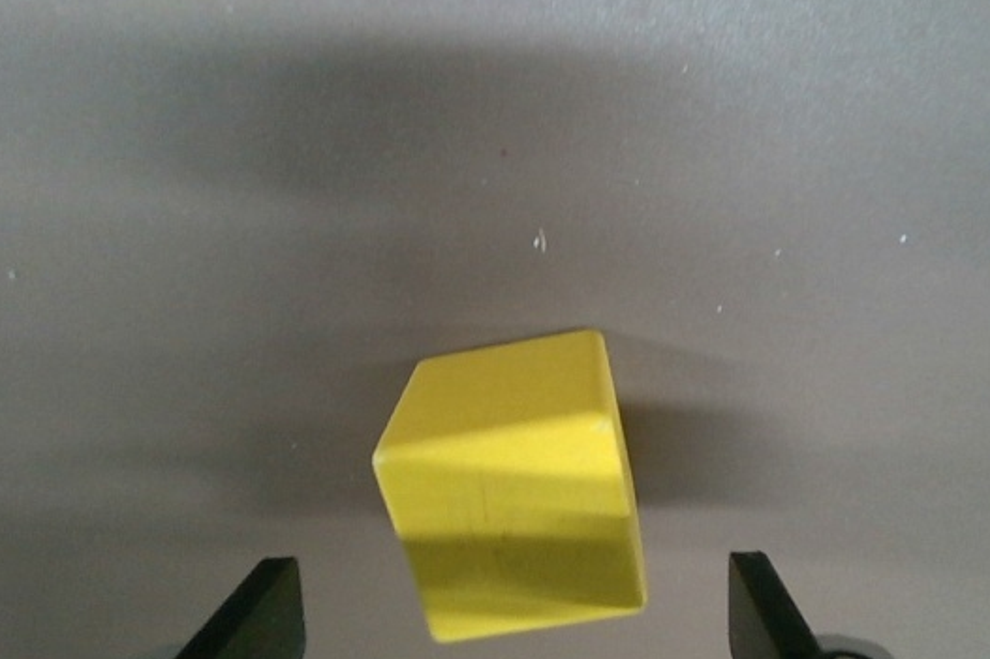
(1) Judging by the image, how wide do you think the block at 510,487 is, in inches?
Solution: Looks like 1.9 in.
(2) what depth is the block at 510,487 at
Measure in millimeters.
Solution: Close to 143 mm.
